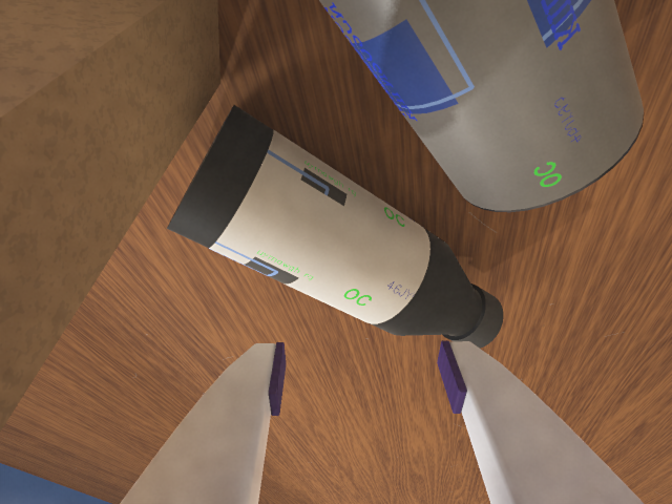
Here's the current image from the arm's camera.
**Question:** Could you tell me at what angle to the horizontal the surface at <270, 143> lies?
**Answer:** approximately 87°

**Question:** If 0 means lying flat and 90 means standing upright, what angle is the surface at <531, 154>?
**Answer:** approximately 8°

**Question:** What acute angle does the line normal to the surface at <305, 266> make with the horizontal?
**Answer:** approximately 82°

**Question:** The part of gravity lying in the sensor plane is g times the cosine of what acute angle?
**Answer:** approximately 44°

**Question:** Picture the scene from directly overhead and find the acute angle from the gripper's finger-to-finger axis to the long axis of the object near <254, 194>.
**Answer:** approximately 36°

